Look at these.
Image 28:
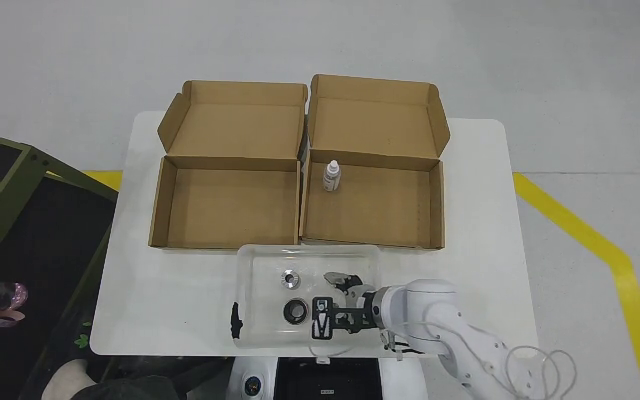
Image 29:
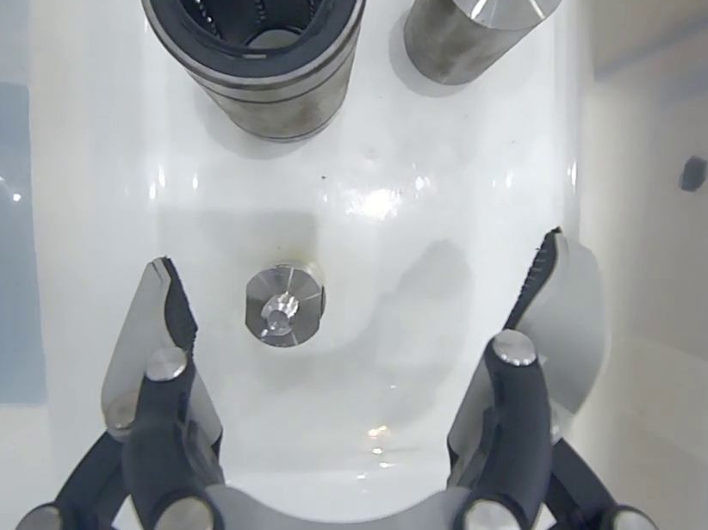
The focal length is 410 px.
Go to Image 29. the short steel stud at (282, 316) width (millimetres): 24
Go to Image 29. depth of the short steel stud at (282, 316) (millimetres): 119
